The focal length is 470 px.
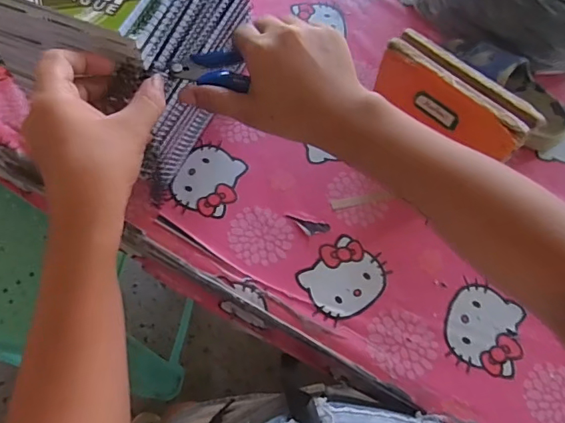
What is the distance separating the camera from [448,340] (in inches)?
17.98

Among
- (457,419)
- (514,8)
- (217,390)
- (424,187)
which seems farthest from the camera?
(217,390)

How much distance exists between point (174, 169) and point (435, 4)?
0.384 metres

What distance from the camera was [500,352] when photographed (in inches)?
17.86

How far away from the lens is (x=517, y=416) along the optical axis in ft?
1.424

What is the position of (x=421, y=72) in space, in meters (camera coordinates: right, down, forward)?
(0.133, -0.134, 0.443)

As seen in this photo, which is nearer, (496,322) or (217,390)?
(496,322)

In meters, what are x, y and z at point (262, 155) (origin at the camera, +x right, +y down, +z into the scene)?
(-0.022, -0.064, 0.520)

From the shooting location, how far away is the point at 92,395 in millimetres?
282

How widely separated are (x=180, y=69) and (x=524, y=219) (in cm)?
26.0

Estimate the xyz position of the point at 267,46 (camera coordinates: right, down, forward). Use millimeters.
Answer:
(-10, -113, 313)

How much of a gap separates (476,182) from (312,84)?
126 mm

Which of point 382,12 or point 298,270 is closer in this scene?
point 298,270

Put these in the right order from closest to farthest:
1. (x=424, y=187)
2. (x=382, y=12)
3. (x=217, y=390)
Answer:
(x=424, y=187) < (x=382, y=12) < (x=217, y=390)

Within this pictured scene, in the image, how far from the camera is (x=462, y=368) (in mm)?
448

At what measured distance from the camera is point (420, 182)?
1.066 ft

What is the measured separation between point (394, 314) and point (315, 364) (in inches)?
4.19

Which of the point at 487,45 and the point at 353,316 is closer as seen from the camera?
the point at 353,316

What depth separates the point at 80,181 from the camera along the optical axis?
268 mm

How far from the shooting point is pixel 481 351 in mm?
454

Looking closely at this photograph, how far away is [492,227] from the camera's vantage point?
314mm

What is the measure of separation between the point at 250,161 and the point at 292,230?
3.62 inches

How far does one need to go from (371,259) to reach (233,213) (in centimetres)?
14.9
